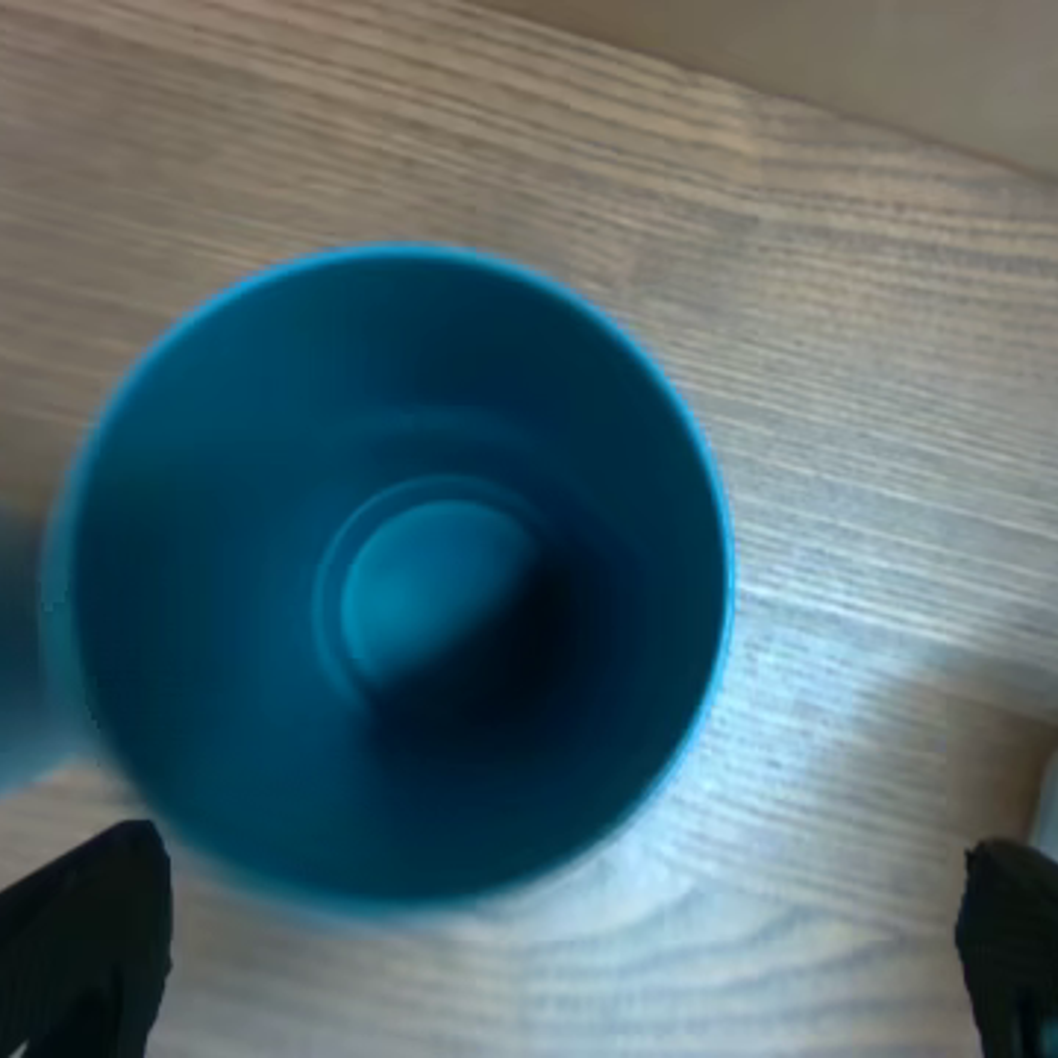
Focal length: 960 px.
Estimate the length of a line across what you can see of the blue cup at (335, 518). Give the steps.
Actual span ~ 8.7 cm
Edge pixels: (160, 342), (629, 812)
Apparent span = sqrt((629 - 160)**2 + (812 - 342)**2) = 664 px
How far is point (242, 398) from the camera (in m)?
0.150
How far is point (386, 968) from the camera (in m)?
0.282
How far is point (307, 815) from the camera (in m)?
0.150
